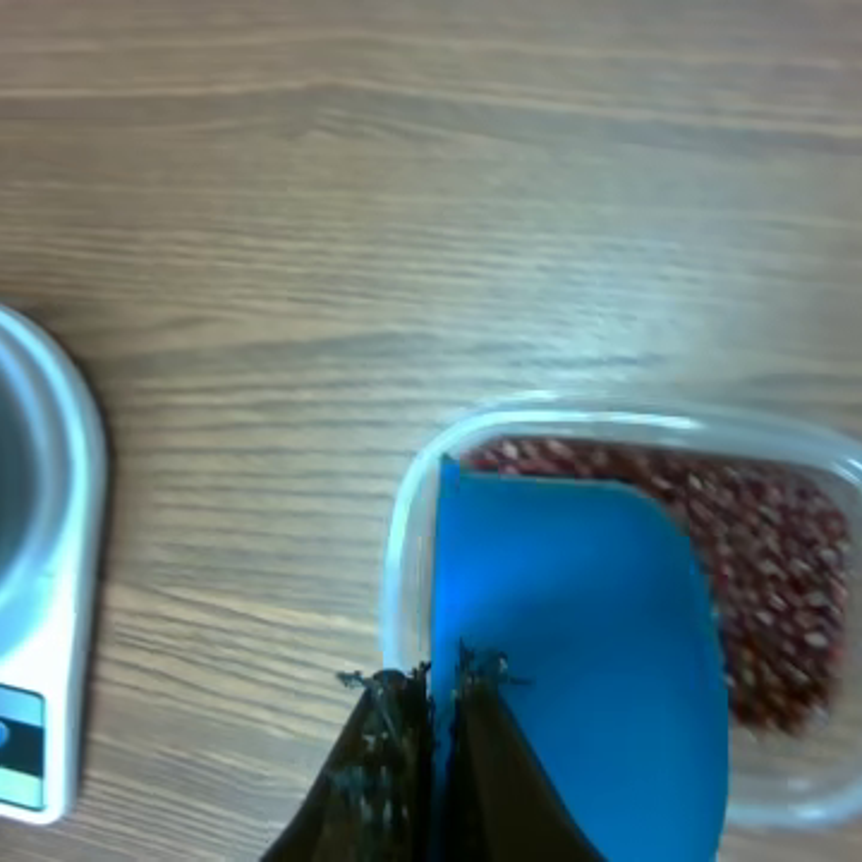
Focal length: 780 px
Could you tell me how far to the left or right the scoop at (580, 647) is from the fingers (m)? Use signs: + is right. 0.017
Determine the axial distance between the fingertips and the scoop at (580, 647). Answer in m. 0.009
